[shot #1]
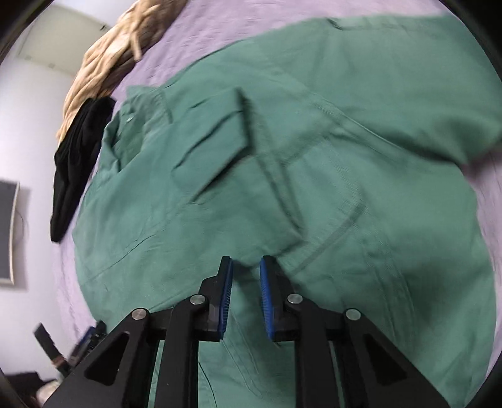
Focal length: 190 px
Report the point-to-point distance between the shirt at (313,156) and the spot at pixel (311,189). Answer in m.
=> Around 0.021 meters.
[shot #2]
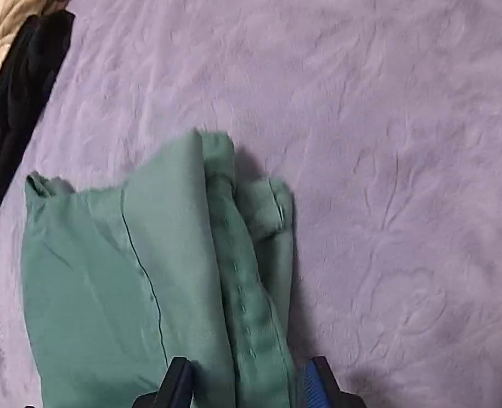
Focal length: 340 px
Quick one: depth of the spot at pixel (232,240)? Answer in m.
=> Around 0.131 meters.
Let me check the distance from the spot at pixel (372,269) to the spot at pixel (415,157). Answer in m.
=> Around 0.049 meters.
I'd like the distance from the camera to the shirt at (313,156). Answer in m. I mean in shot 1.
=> Around 0.112 meters.
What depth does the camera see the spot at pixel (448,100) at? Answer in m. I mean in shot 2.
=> Around 0.117 meters.
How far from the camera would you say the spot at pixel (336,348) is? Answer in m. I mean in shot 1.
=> Around 0.062 meters.
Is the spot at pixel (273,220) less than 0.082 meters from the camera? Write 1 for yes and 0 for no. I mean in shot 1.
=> 0
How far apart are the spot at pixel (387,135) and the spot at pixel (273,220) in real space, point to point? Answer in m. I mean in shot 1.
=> Around 0.091 meters.
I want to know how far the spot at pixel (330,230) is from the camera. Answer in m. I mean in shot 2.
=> Around 0.142 meters.
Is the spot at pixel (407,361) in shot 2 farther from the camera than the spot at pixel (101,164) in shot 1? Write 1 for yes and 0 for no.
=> 0
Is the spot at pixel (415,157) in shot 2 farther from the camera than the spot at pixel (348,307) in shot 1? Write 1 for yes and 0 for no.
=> 1
